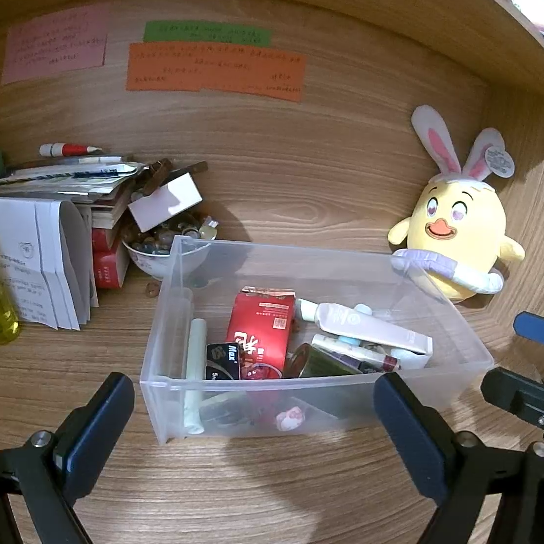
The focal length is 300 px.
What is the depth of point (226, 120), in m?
0.318
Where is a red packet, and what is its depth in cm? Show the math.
Pixel: (261, 316)
Endpoints: (228, 328), (288, 338)
Span in the image = sqrt((288 - 228)^2 + (338 - 328)^2) = 61 px
Actual span ≈ 5.4 cm
Distance = focal length * actual span / span in the image = 300 * 5.4 / 61 = 26.6 cm
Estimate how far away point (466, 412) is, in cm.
22.7
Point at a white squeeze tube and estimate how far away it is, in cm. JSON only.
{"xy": [198, 331], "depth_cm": 25.9}
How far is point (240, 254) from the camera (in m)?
0.283
